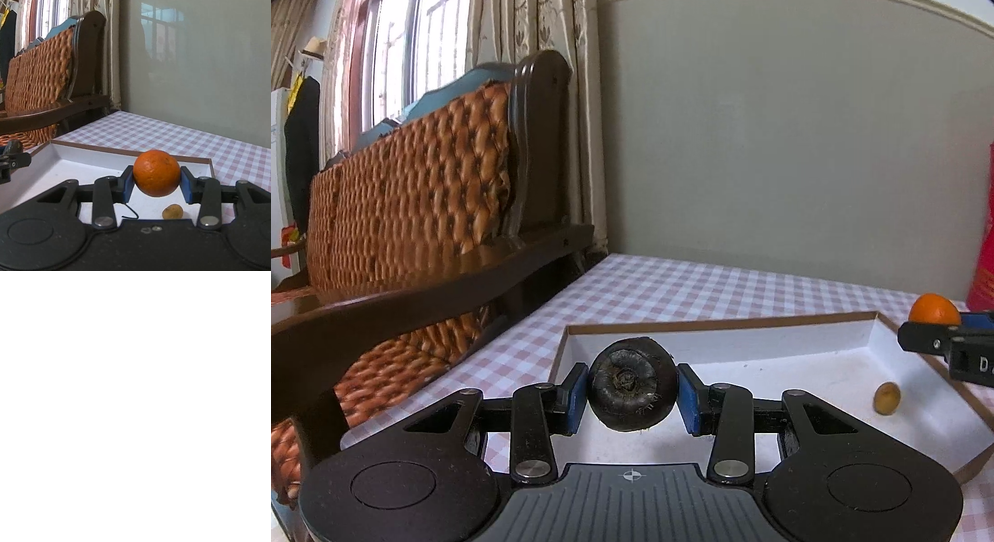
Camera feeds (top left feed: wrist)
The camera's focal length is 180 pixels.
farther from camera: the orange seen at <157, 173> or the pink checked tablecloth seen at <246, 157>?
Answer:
pink checked tablecloth
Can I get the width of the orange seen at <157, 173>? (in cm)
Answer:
3.3
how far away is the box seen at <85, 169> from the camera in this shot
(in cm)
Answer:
32.4
